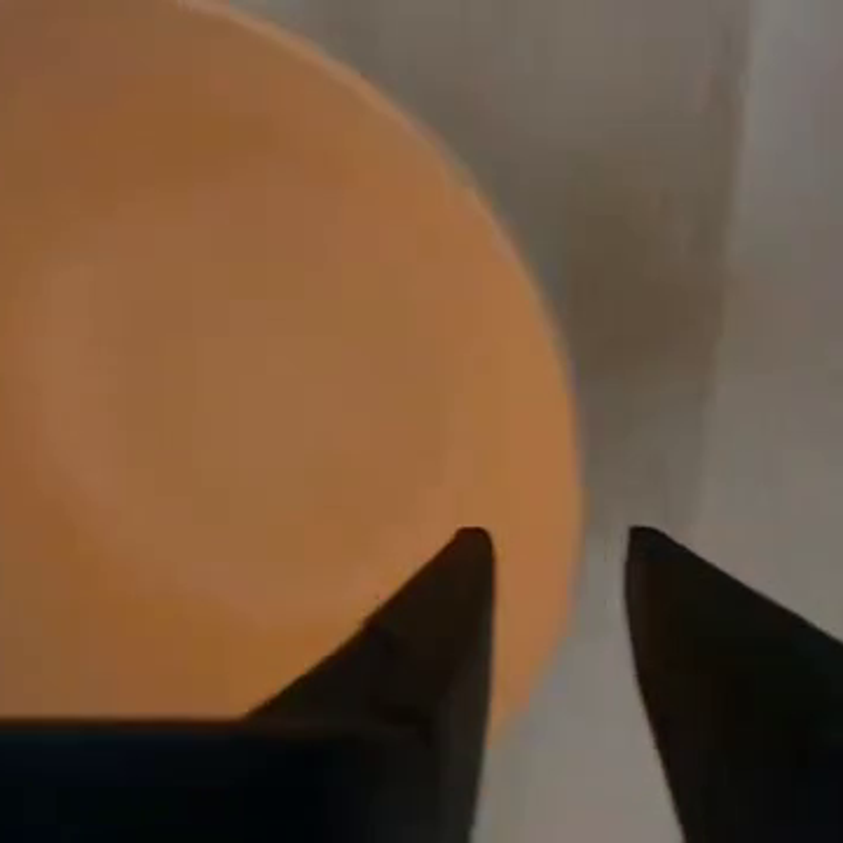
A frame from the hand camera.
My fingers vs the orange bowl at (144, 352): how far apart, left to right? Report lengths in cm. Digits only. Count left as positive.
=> +10.2
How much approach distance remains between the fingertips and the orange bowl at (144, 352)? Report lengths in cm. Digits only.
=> 9.3
